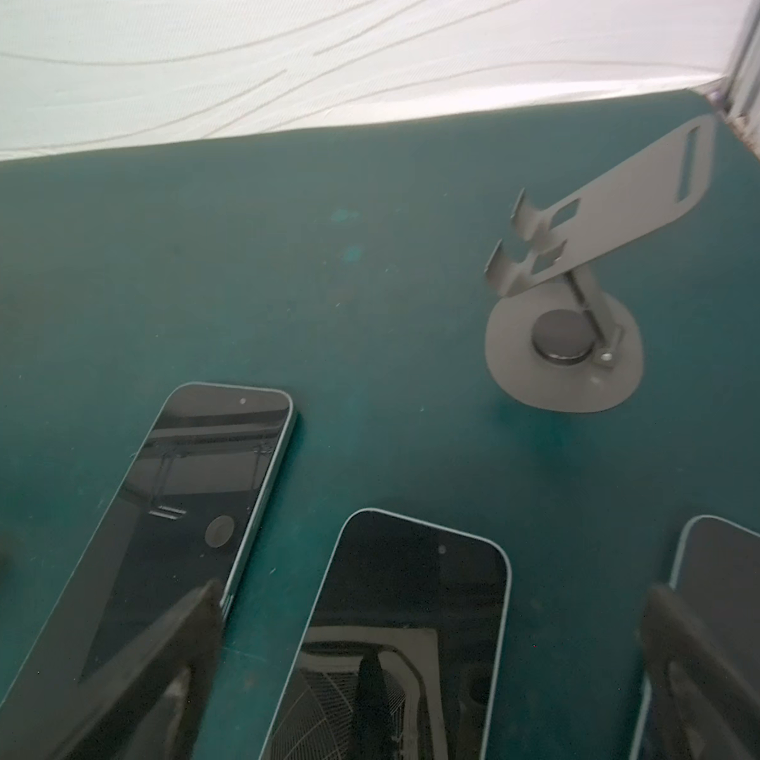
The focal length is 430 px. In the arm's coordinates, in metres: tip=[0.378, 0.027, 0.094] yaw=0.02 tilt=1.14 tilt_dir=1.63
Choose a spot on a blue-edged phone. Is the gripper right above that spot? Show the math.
Blue-edged phone: pixel (406, 631)
Where the gripper would land: (442, 661)
Error right in the picture ≈ -0.014 m
Error up in the picture ≈ 0.008 m
Picture right, in the arm's axes = (cos(yaw), sin(yaw)) = (cos(0.02), sin(0.02)) = (1.000, 0.020)
Picture up, in the arm's axes = (-sin(yaw), cos(yaw)) = (-0.020, 1.000)
Move = error right × picture right + error up × picture up = -0.014 × (1.000, 0.020) + 0.008 × (-0.020, 1.000) = (-0.014, 0.008) m
Target = tip + move = (0.378, 0.027) + (-0.014, 0.008) = (0.364, 0.035) m
Distance to move = √((-0.014)² + 0.008²) = 0.016 m
Lined up (within 0.02 m)? 0.016 < 0.02, so yes
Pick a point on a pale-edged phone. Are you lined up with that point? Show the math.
Pale-edged phone: pixel (189, 501)
Where the gripper would land: (442, 661)
Error right in the picture ≈ -0.119 m
Error up in the picture ≈ 0.058 m
Picture right, in the arm's axes = (cos(yaw), sin(yaw)) = (cos(0.02), sin(0.02)) = (1.000, 0.020)
Picture up, in the arm's axes = (-sin(yaw), cos(yaw)) = (-0.020, 1.000)
Move = error right × picture right + error up × picture up = -0.119 × (1.000, 0.020) + 0.058 × (-0.020, 1.000) = (-0.120, 0.056) m
Target = tip + move = (0.378, 0.027) + (-0.120, 0.056) = (0.258, 0.083) m
Distance to move = √((-0.120)² + 0.056²) = 0.132 m
Lined up (within 0.02 m)? 0.132 ≥ 0.02, so no
